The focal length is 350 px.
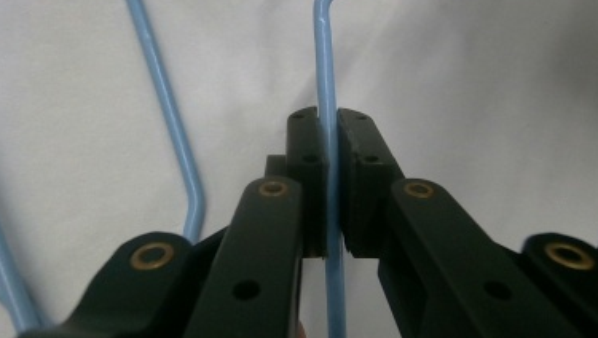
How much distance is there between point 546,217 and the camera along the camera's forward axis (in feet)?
0.45

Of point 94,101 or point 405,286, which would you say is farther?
point 94,101

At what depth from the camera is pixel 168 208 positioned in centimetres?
10.3

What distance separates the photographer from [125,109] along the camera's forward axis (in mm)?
106

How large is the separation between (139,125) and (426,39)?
4.46 inches

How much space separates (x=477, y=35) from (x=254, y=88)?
0.333 feet

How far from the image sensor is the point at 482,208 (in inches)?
5.11

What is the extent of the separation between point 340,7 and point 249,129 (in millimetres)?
62

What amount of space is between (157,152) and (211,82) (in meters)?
0.03

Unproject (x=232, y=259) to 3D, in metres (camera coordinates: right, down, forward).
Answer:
(-0.010, 0.014, 0.054)

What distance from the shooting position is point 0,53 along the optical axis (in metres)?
0.10

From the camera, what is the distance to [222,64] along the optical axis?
0.12 m

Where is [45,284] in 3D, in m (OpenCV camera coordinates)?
(-0.067, 0.030, 0.092)

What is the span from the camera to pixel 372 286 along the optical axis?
0.370 feet

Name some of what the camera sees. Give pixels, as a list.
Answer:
- blue wire (330, 139)

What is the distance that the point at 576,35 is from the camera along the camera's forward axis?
0.531 ft

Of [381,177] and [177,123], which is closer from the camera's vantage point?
[381,177]

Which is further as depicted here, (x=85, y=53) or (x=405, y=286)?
(x=85, y=53)
